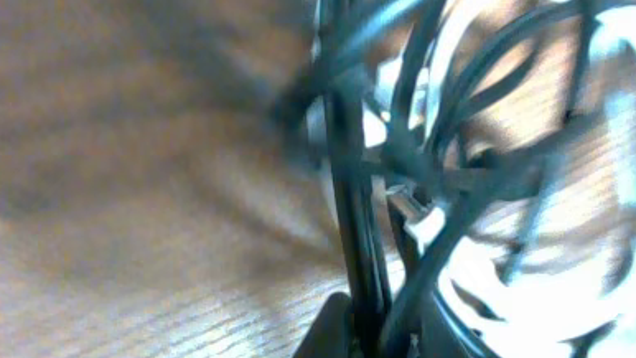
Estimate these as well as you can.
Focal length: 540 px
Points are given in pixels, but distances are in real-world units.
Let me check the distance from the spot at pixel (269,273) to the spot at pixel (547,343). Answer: 8.6 centimetres
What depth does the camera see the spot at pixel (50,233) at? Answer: 14.6 centimetres
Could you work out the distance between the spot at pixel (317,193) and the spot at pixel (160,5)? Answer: 6.5 centimetres
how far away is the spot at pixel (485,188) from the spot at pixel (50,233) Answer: 11.5 centimetres
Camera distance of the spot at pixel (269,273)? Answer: 15.1 centimetres
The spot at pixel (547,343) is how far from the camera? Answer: 15.8 centimetres
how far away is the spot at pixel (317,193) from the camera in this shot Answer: 15.0 centimetres
